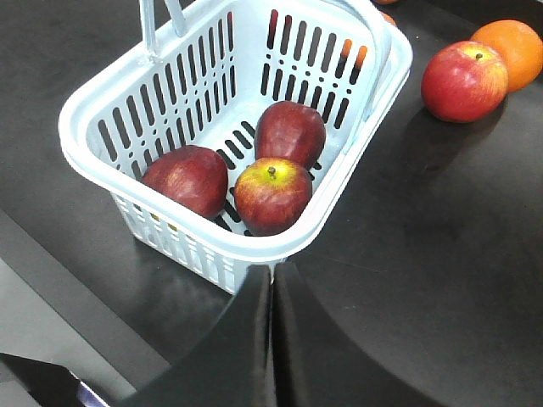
farther-by pixel (356, 234) vs the yellow-blushed apple seen at (273, 194): 8.6 cm
real distance pixel (38, 212) to the basket seen at (111, 77): 17.7 cm
camera-to-basket seen at (111, 77) distance: 32.1 cm
pixel (125, 304) depth value: 37.1 cm
farther from camera (the pinkish-red apple seen at (463, 80) vs pixel (207, 242)): The pinkish-red apple seen at (463, 80)
the black table seen at (406, 246) depth value: 44.6 cm
range to the orange seen at (512, 48): 53.3 cm
estimated depth of pixel (504, 146): 55.2 cm
